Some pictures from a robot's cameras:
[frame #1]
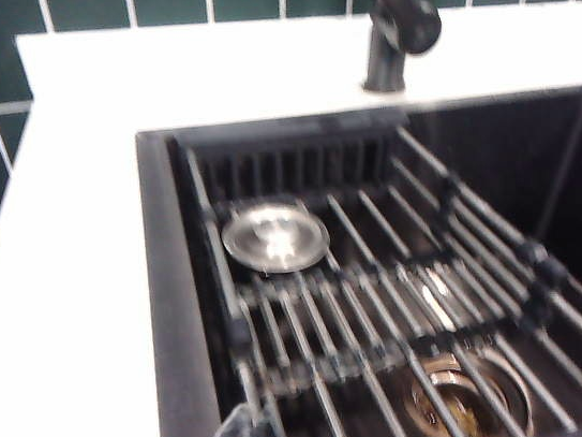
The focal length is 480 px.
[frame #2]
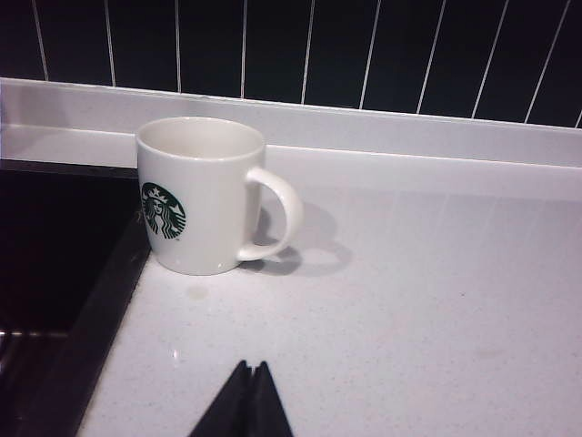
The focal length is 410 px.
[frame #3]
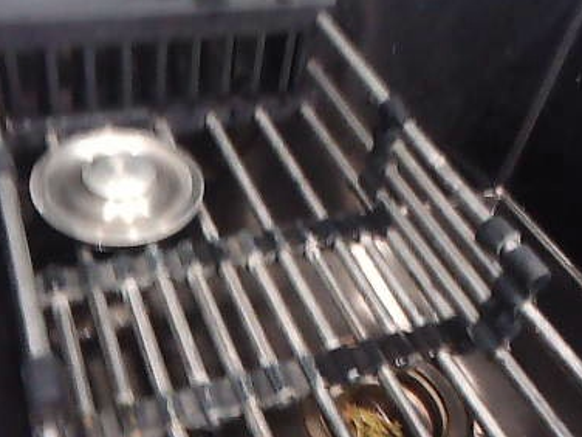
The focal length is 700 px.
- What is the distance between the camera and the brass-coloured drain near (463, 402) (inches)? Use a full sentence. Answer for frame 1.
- From where the picture was taken, the brass-coloured drain near (463, 402) is about 18.0 inches away.
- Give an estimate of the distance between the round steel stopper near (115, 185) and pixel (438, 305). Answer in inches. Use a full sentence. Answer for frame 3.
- The straight-line distance between the round steel stopper near (115, 185) and pixel (438, 305) is 6.8 inches.
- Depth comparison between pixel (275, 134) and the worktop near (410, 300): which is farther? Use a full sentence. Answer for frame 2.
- Comparing how far pixel (275, 134) and the worktop near (410, 300) are from the camera, the farther is pixel (275, 134).
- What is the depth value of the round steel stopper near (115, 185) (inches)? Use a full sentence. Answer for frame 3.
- The round steel stopper near (115, 185) is at a depth of 13.8 inches.
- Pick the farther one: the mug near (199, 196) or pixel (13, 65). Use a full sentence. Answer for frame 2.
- Comparing the mug near (199, 196) with pixel (13, 65), the object at greater depth is pixel (13, 65).
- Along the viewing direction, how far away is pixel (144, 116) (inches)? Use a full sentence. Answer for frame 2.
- The distance between the camera and pixel (144, 116) comes out to 20.3 inches.
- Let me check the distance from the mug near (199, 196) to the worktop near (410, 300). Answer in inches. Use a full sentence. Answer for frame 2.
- A string stretched from the mug near (199, 196) to the worktop near (410, 300) would measure 6.4 inches.
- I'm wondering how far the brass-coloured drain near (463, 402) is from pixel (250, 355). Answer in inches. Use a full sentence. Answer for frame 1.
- The 3D distance between pixel (250, 355) and the brass-coloured drain near (463, 402) comes to 11.8 inches.
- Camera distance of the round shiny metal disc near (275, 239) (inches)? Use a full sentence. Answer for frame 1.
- The camera is separated from the round shiny metal disc near (275, 239) by 15.2 inches.
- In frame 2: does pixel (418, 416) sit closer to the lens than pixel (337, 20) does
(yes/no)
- Yes
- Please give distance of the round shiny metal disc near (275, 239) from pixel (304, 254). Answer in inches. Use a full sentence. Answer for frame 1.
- Pixel (304, 254) lies at a distance from the round shiny metal disc near (275, 239) of about 1.1 inches.
